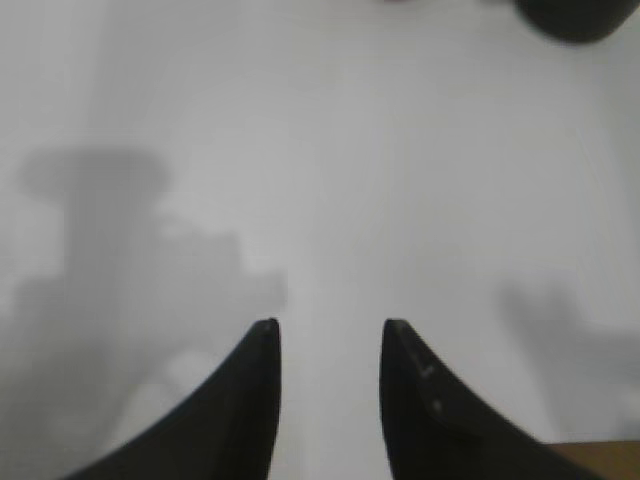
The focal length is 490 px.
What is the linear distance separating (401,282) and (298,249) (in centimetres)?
6.7

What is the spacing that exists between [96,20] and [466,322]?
30.4cm

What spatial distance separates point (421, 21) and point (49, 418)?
343 mm

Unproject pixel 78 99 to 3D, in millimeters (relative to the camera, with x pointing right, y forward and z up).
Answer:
(-149, 306, 77)

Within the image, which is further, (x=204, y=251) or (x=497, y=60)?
(x=497, y=60)

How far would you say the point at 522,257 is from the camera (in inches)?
12.69

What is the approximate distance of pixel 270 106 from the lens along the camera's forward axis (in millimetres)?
324

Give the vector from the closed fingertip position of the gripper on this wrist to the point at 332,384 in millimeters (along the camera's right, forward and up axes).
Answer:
(4, 162, -57)

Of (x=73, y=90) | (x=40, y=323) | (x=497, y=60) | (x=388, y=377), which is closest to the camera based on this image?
(x=388, y=377)

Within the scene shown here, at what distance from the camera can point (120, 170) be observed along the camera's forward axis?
298 mm

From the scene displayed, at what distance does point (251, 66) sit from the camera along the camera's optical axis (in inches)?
12.99

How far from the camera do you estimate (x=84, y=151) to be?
0.30 metres

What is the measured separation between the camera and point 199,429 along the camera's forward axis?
7.3 cm

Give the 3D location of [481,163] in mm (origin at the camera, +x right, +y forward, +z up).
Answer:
(110, 337, 41)

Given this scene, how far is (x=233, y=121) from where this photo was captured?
0.32m

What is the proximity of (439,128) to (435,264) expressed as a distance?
3.76 inches

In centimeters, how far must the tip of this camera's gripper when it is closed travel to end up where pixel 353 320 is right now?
17.7

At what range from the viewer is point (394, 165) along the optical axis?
326 mm

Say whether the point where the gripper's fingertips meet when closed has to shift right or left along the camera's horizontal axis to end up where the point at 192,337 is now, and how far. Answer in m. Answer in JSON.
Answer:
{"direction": "left", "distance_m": 0.075}

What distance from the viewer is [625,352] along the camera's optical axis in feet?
1.03

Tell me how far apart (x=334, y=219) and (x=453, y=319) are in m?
0.10

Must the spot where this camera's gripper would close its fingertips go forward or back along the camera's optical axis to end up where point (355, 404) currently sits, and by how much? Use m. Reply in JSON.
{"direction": "forward", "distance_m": 0.161}

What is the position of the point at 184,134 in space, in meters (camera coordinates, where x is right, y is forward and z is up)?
(-0.085, 0.310, 0.056)

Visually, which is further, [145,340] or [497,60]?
[497,60]

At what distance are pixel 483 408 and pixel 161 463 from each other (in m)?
0.05

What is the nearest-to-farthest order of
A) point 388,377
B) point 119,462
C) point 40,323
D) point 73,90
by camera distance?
point 119,462, point 388,377, point 40,323, point 73,90
